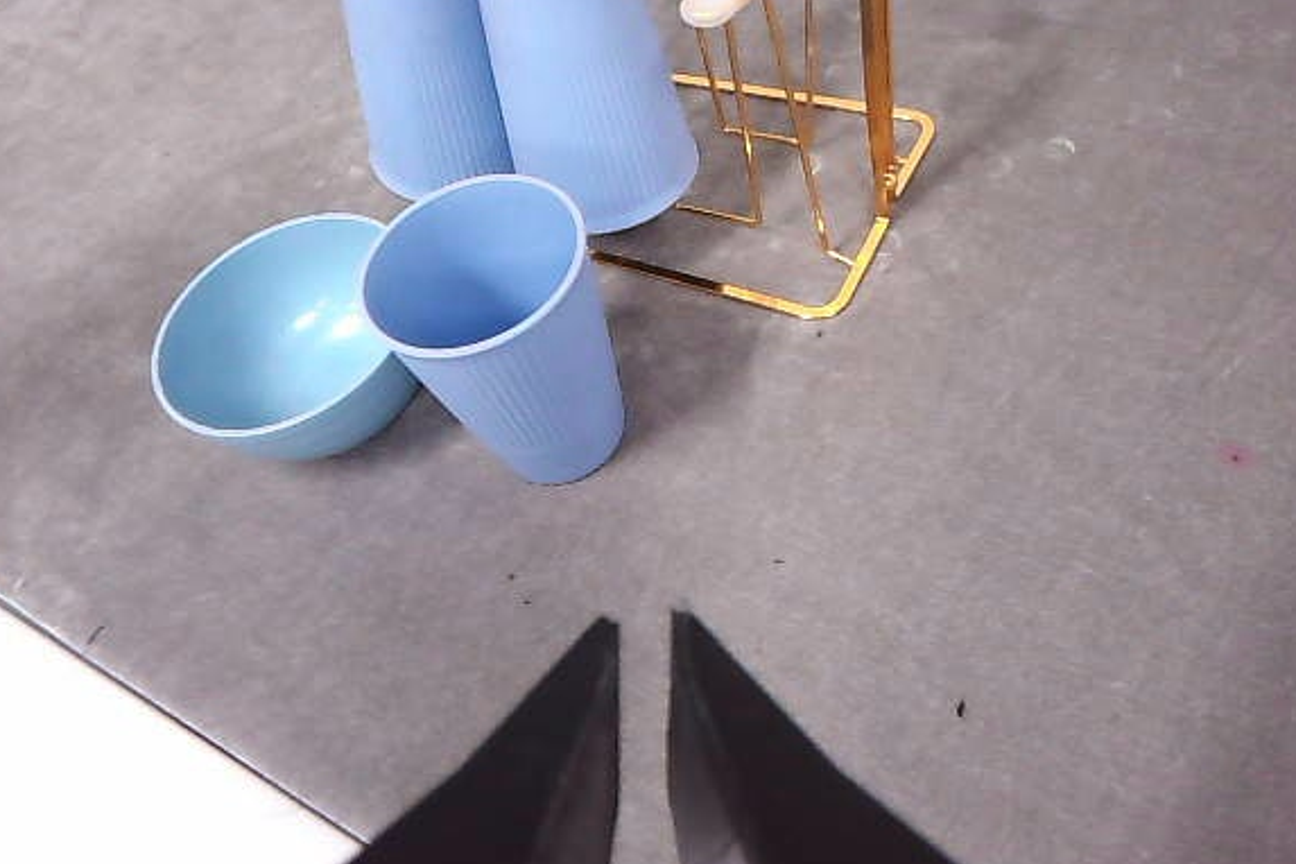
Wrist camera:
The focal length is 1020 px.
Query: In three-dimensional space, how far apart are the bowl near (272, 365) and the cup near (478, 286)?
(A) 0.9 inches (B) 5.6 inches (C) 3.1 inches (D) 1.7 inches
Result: B
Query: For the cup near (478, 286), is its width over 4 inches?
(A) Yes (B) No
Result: B
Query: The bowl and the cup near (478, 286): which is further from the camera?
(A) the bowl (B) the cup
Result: A
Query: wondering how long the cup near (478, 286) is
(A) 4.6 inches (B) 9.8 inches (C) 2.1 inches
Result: A
